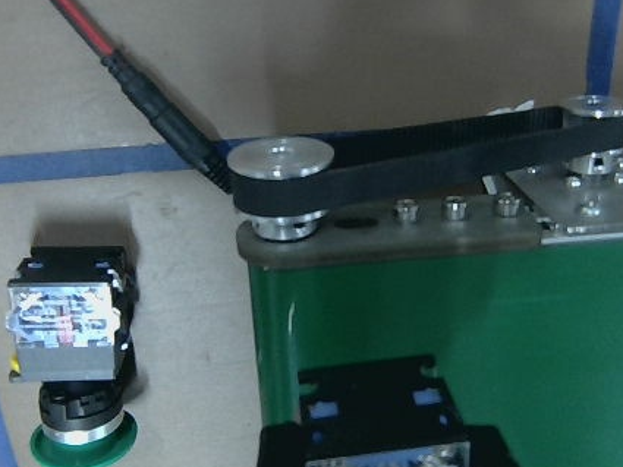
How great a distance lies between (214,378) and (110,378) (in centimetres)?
5.1

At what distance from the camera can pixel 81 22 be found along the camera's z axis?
214mm

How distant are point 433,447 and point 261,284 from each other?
0.064m

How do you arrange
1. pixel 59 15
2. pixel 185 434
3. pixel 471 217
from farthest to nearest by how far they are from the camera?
pixel 185 434 > pixel 59 15 > pixel 471 217

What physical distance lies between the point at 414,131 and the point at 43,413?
0.166 metres

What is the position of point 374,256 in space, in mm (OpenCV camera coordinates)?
(17, 6, 181)

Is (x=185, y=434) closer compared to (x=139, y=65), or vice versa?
(x=139, y=65)

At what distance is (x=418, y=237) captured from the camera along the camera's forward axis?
0.182 m

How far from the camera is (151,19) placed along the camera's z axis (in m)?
0.218

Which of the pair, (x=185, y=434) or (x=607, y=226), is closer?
(x=607, y=226)

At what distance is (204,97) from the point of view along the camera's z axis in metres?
0.230

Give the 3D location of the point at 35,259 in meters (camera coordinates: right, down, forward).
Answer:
(-0.096, 0.009, 0.240)

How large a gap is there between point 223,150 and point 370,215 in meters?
0.073

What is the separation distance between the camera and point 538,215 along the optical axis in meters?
0.197

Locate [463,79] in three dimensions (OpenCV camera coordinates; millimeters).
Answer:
(53, -54, 236)

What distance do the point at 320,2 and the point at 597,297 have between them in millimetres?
126

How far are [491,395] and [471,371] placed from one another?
0.012 m

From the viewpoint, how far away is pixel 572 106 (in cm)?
21.0

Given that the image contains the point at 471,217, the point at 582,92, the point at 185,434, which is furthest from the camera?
the point at 185,434

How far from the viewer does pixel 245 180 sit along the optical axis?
0.172 m

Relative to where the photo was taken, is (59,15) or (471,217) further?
(59,15)

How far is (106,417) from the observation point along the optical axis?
252mm

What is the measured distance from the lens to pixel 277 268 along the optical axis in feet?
0.590
